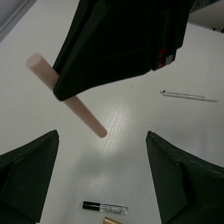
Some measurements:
What's the camera depth reading for the black cap @ x=91, y=205? Answer in a sentence.
It's 36.1 cm away.
If I'm looking through this camera, how far away is the pink stick @ x=81, y=111? Tell me briefly.
Maybe 17.4 cm.
Quick one: depth of the point at x=176, y=177? Tell me briefly.
8.4 cm, roughly.
I want to know how far the point at x=180, y=173 is from the camera. Tell me briefly.
Close to 7.8 cm.
